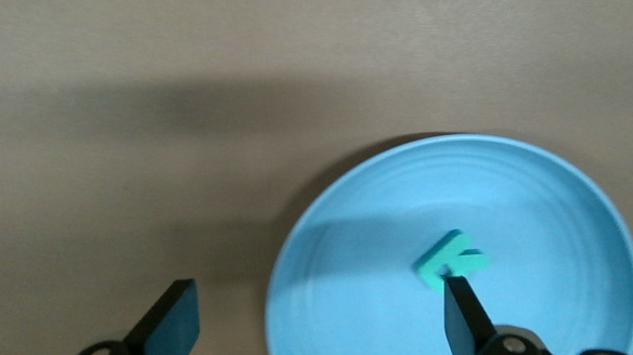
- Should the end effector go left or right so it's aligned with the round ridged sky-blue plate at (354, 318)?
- Right.
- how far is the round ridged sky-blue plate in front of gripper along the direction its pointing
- 6.6 cm.
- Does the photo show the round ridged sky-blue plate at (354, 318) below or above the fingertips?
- Below.
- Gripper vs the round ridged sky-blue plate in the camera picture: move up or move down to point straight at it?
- Down.
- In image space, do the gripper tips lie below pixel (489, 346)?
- No.
